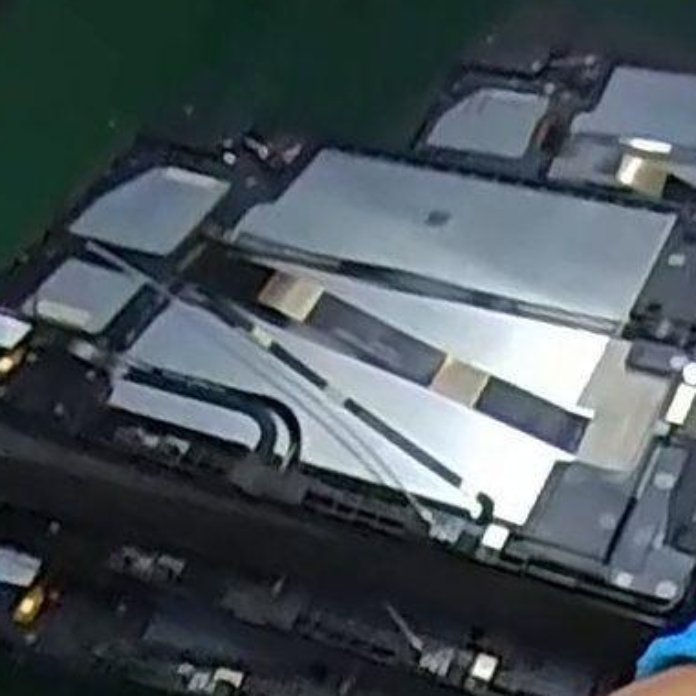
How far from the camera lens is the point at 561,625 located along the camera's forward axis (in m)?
0.332

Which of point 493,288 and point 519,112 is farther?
point 519,112

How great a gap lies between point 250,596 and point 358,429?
5.3 centimetres

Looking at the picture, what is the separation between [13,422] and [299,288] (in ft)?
0.295

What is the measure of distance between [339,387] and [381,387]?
0.012 metres

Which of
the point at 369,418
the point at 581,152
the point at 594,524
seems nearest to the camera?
the point at 594,524

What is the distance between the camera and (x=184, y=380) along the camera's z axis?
15.64 inches

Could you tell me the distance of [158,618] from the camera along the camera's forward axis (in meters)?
0.391

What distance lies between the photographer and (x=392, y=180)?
448 millimetres

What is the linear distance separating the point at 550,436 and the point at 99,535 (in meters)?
0.134

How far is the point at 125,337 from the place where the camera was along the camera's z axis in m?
0.411

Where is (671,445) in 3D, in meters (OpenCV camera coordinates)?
(0.084, 0.026, 0.346)

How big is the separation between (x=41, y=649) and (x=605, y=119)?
282mm

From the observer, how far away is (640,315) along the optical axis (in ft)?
1.257

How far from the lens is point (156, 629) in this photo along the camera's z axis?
390mm

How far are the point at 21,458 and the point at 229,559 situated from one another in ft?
0.214

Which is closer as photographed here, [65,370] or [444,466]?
[444,466]

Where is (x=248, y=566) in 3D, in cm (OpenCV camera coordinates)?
(-2.7, 6.0, 37.7)

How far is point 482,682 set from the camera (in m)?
0.344

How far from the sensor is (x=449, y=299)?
1.322 ft

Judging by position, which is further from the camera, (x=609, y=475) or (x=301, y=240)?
(x=301, y=240)

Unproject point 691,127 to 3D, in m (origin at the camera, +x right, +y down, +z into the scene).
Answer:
(0.132, -0.085, 0.506)

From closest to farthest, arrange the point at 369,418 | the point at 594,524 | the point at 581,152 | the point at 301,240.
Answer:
the point at 594,524 → the point at 369,418 → the point at 301,240 → the point at 581,152
